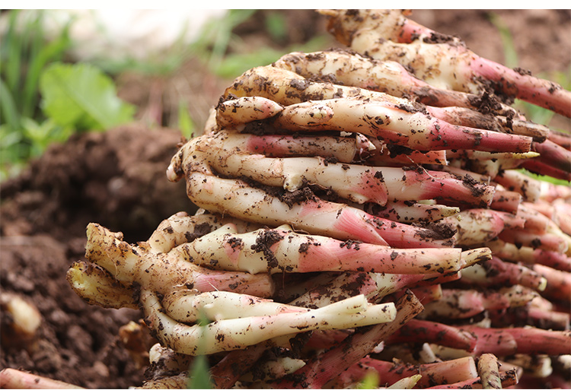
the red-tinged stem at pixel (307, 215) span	5.0in
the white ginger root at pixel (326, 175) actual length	5.9in
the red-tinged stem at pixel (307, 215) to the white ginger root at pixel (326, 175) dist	0.8in
